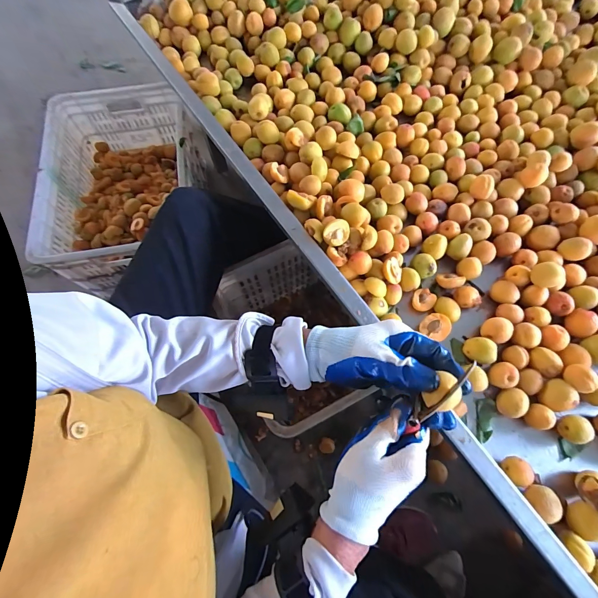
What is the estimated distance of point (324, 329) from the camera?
360 millimetres

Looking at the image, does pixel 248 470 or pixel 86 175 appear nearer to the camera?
pixel 248 470

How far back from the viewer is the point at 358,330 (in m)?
0.343

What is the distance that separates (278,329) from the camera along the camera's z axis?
374 millimetres

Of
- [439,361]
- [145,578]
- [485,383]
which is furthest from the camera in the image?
[485,383]

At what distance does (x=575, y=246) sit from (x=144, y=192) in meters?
0.958

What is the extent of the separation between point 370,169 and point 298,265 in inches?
11.53

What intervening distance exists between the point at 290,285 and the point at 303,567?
0.637 meters

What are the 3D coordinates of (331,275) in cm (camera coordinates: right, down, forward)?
(4.9, -3.5, 48.4)

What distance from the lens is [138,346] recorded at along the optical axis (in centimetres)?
33.3

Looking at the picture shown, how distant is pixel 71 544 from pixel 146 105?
3.485 ft

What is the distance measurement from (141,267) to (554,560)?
0.669m

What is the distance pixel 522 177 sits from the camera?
55.4 cm

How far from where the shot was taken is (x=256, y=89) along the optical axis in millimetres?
659

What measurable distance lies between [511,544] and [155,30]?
4.621 feet

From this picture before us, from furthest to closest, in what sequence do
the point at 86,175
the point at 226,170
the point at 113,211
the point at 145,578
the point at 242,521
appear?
the point at 226,170, the point at 86,175, the point at 113,211, the point at 242,521, the point at 145,578

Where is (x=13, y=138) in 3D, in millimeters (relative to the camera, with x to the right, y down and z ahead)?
(-1069, -602, 1207)

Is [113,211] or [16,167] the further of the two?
[16,167]

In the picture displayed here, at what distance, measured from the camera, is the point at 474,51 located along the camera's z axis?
27.07 inches

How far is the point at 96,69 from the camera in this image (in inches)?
51.03

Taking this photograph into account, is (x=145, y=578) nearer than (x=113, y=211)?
Yes

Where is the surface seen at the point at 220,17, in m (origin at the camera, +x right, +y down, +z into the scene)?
(-0.174, -0.623, 0.712)

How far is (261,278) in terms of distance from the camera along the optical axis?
2.532 feet
